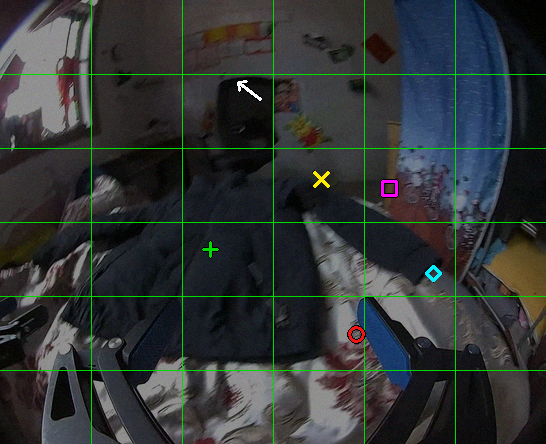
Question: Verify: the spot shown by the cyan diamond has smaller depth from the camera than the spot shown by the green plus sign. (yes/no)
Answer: Yes

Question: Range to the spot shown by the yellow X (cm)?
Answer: 210.0 centimetres

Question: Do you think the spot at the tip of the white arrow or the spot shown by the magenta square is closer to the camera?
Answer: The spot at the tip of the white arrow

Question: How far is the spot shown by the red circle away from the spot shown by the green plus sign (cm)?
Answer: 30.7 centimetres

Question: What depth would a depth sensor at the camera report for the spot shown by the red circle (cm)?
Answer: 25.1 centimetres

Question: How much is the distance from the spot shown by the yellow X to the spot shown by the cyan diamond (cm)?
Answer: 198.4 centimetres

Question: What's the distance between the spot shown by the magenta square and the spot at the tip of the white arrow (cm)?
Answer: 127.6 centimetres

